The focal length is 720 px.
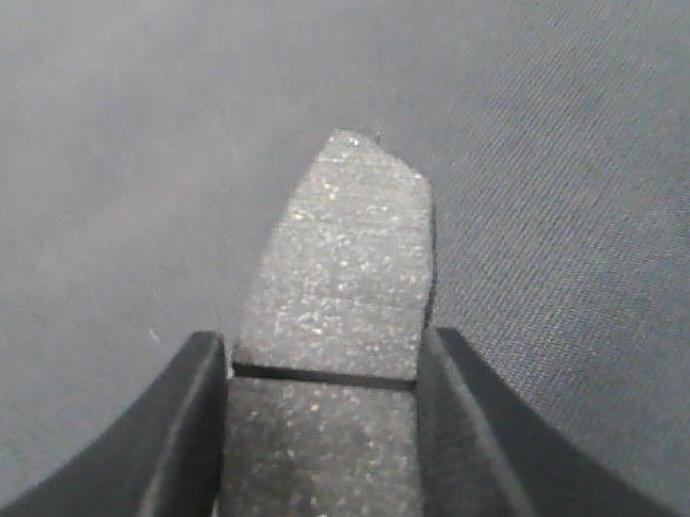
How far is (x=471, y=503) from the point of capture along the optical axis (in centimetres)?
9.4

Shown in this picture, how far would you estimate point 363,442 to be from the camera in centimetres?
11.8

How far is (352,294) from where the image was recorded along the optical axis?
132 mm

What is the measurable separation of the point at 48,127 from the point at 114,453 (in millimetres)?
323

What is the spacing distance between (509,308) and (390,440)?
0.615 feet

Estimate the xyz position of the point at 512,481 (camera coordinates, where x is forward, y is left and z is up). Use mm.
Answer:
(79, -18, -23)

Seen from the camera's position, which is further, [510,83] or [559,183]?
[510,83]

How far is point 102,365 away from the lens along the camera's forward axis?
0.998 feet

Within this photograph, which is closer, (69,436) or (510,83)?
(69,436)

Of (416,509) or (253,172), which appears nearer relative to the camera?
(416,509)

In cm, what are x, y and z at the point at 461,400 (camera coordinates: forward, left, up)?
(9.7, -1.5, -1.9)

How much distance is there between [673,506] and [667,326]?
0.065 metres

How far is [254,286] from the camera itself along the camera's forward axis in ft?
0.438

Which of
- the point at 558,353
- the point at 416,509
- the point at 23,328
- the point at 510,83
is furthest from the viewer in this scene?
the point at 510,83

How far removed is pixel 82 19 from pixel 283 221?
0.319m

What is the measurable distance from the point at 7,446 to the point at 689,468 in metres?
0.258

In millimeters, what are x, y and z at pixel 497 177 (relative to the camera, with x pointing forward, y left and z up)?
(321, -68, 36)

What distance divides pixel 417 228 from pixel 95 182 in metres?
0.250

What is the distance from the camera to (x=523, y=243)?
12.08 inches

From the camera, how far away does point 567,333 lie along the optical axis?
28.9 centimetres

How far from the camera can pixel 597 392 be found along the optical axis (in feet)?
0.916

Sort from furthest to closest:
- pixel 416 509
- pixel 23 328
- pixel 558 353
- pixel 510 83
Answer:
pixel 510 83, pixel 23 328, pixel 558 353, pixel 416 509

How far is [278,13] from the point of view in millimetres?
381
